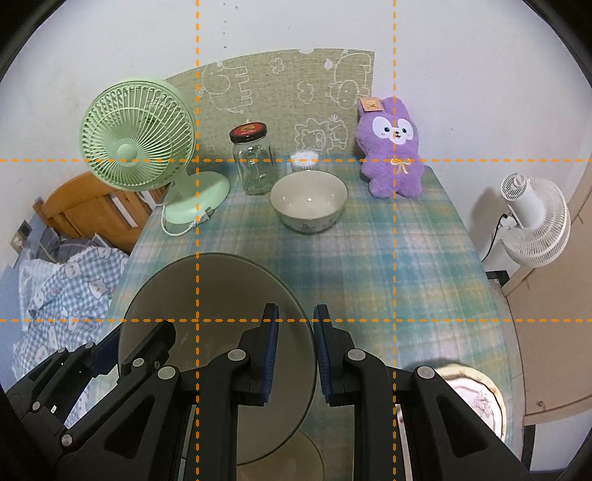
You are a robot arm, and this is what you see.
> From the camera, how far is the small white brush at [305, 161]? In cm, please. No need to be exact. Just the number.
40
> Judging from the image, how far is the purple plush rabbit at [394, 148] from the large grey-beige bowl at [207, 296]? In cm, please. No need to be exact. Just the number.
40
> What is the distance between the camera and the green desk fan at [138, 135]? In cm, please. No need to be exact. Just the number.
24
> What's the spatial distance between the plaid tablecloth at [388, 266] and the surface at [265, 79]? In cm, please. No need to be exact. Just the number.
44
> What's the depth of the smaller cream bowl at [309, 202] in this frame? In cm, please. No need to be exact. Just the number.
39
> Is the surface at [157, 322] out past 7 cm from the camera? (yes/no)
yes
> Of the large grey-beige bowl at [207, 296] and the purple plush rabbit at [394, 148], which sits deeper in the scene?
purple plush rabbit
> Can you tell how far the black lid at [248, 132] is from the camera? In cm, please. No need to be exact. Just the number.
36
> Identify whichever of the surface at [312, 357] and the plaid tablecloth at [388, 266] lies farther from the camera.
plaid tablecloth at [388, 266]
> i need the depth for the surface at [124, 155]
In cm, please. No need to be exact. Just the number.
25
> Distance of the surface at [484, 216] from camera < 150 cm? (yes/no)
yes
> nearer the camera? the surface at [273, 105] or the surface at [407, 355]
surface at [407, 355]
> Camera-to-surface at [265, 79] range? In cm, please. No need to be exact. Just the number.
37
